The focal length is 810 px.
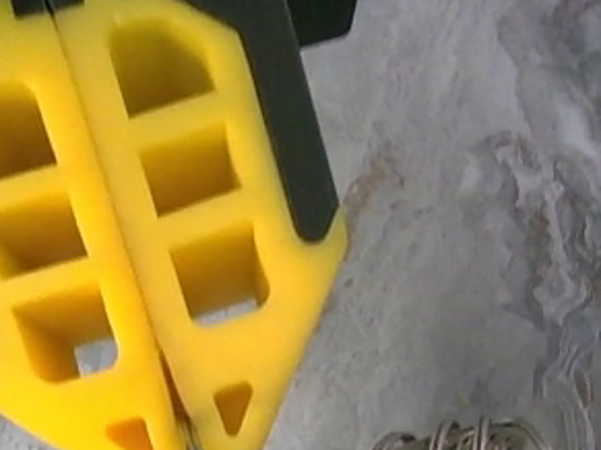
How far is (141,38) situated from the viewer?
0.09 m

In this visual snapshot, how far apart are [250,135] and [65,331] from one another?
34 millimetres

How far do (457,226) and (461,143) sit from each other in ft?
0.16

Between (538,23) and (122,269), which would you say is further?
(538,23)

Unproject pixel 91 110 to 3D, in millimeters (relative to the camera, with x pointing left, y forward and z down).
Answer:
(23, 90, -13)

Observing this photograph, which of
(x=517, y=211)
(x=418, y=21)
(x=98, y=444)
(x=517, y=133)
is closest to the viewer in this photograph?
(x=98, y=444)

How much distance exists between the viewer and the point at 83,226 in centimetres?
9.1

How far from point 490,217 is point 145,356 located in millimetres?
277

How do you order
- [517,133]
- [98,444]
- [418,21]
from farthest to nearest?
[418,21] → [517,133] → [98,444]

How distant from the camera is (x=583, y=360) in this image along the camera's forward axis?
1.023ft

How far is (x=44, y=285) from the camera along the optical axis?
9.1 cm

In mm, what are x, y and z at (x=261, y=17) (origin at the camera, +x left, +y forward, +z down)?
(5, 96, -24)

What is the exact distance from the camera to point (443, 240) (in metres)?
0.34

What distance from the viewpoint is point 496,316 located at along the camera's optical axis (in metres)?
0.32

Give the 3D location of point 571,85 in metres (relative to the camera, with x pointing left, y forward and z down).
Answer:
(-0.133, 0.411, -0.068)

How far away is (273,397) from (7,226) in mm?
37

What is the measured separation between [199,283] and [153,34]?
3.0 centimetres

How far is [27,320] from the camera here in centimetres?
9.4

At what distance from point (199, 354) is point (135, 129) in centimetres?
2.7

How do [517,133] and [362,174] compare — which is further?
[517,133]

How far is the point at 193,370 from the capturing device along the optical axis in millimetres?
94

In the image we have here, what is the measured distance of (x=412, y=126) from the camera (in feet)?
1.25
